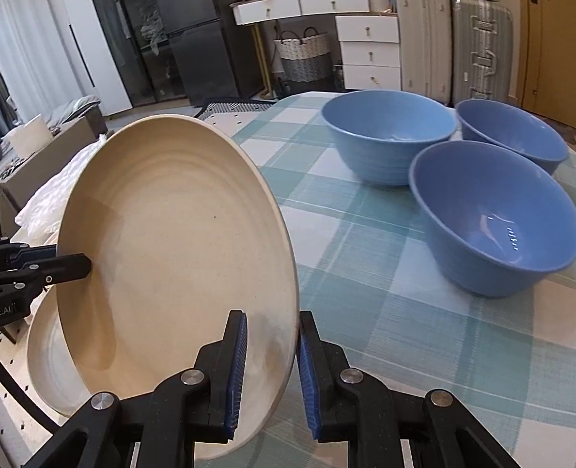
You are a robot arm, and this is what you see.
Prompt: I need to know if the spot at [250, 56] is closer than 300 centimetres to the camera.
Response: Yep

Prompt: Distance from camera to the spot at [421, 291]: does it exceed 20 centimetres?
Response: Yep

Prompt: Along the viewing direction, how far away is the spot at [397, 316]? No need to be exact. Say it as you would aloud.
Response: Twenty-five centimetres

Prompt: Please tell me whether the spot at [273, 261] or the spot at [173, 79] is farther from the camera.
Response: The spot at [173, 79]

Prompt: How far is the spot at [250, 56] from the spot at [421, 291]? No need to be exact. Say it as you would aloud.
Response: Two hundred thirty-two centimetres

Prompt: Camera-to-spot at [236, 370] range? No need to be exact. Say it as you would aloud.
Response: Eight centimetres

